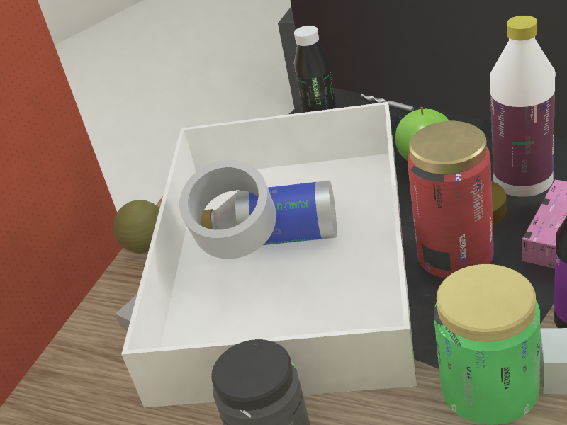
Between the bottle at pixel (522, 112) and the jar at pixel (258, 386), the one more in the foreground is the jar.
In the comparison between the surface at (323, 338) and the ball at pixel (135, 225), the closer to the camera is the surface at (323, 338).
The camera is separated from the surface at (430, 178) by 32 inches.
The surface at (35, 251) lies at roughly 49 inches from the camera.
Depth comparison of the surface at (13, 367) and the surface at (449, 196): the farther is the surface at (13, 367).
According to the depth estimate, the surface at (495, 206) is 37 inches from the camera.
